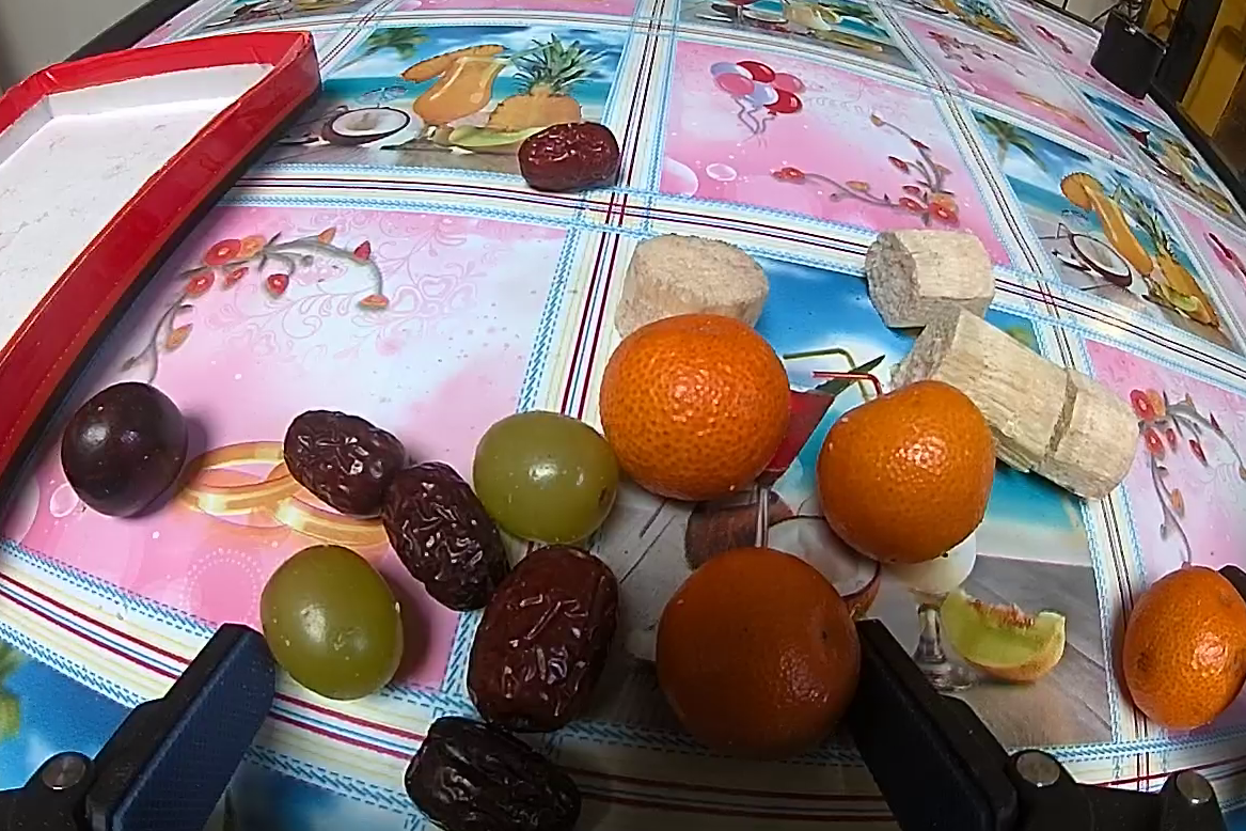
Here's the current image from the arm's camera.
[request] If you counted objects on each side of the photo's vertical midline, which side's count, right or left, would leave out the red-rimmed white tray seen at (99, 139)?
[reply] right
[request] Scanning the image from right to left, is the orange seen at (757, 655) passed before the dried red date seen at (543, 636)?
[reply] yes
